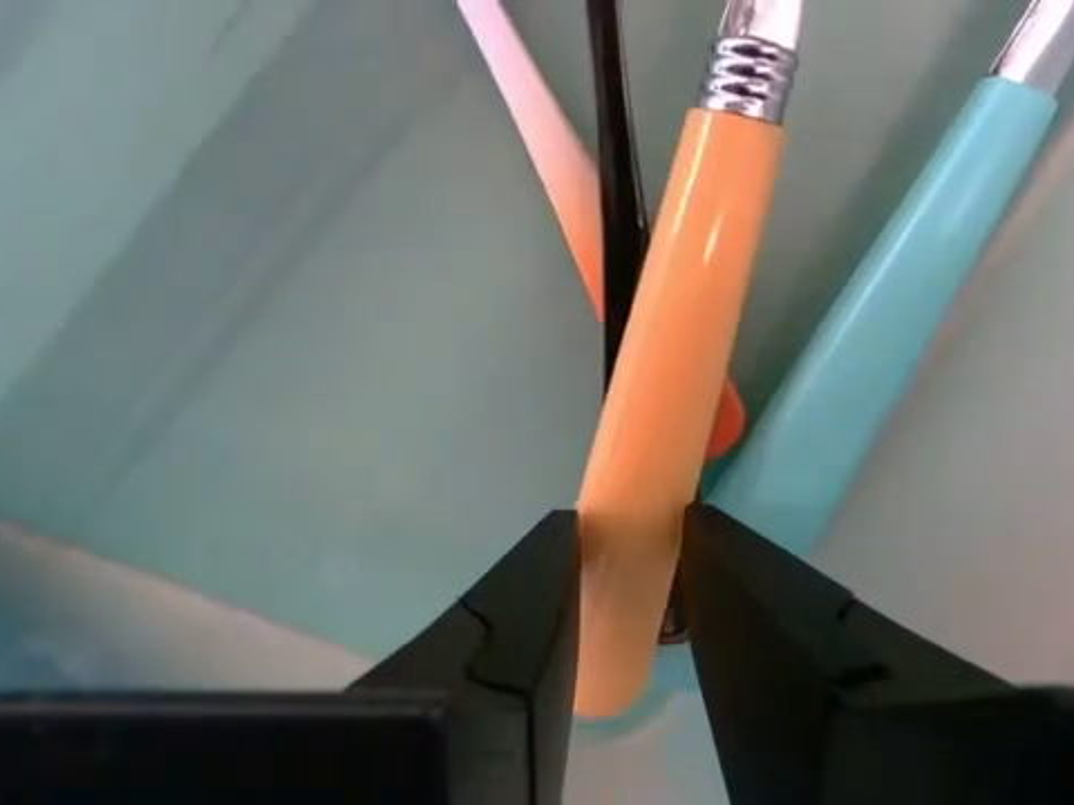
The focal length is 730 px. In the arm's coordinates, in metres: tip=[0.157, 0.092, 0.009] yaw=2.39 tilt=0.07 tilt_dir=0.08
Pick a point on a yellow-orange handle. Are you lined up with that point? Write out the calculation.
Yellow-orange handle: pixel (656, 421)
Spot straight below the gripper: (632, 535)
Error right in the picture ≈ 0.002 m
Error up in the picture ≈ 0.020 m
Picture right, in the arm's axes = (cos(yaw), sin(yaw)) = (cos(2.39), sin(2.39)) = (-0.731, 0.683)
Picture up, in the arm's axes = (-sin(yaw), cos(yaw)) = (-0.683, -0.731)
Move = error right · picture right + error up · picture up = 0.002 · (-0.731, 0.683) + 0.020 · (-0.683, -0.731) = (-0.015, -0.013) m
Target = tip + move = (0.157, 0.092) + (-0.015, -0.013) = (0.142, 0.079) m
Distance to move = √((-0.015)² + (-0.013)²) = 0.01985 m
Lined up (within 0.02 m)? 0.01985 < 0.02, so yes
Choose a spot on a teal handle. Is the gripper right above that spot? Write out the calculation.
Teal handle: pixel (779, 490)
Spot straight below the gripper: (632, 535)
Error right in the picture ≈ 0.023 m
Error up in the picture ≈ 0.003 m
Picture right, in the arm's axes = (cos(yaw), sin(yaw)) = (cos(2.39), sin(2.39)) = (-0.731, 0.683)
Picture up, in the arm's axes = (-sin(yaw), cos(yaw)) = (-0.683, -0.731)
Move = error right · picture right + error up · picture up = 0.023 · (-0.731, 0.683) + 0.003 · (-0.683, -0.731) = (-0.019, 0.014) m
Target = tip + move = (0.157, 0.092) + (-0.019, 0.014) = (0.138, 0.106) m
Distance to move = √((-0.019)² + 0.014²) = 0.024 m
Lined up (within 0.02 m)? 0.024 ≥ 0.02, so no
